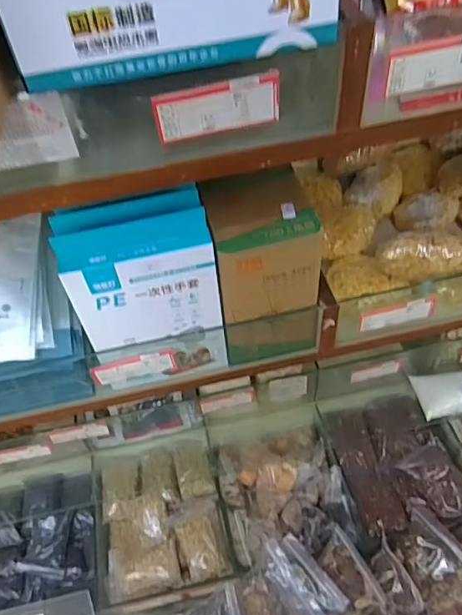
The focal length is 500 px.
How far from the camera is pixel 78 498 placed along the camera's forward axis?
0.840 m

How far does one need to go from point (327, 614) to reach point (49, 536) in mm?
446

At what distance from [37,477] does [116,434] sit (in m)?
0.161

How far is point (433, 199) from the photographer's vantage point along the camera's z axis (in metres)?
0.708

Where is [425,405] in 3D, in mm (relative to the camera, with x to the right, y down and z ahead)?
(323, 165, 824)

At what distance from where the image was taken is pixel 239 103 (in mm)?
371

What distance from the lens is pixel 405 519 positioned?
30.15 inches

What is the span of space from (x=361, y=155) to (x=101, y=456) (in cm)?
63.6

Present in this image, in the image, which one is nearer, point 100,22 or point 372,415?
point 100,22

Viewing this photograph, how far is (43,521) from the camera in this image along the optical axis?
0.801 m

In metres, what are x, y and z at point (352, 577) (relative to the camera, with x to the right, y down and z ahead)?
(0.169, 0.374, 0.675)

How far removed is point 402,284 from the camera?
60.1 cm

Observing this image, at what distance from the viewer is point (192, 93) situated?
1.182 ft

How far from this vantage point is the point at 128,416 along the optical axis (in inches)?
33.14

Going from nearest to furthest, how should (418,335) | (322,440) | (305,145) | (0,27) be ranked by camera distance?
(0,27) → (305,145) → (418,335) → (322,440)

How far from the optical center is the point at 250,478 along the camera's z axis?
32.44 inches

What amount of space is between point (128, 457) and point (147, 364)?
1.185 feet

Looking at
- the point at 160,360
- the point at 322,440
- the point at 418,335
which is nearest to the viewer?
the point at 160,360

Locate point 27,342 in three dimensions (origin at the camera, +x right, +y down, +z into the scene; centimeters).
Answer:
(-19.7, 3.5, 48.1)

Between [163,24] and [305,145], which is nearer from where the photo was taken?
[163,24]

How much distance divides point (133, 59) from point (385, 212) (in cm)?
50.8

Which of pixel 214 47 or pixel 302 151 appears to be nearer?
pixel 214 47

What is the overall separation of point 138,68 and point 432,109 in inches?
9.75
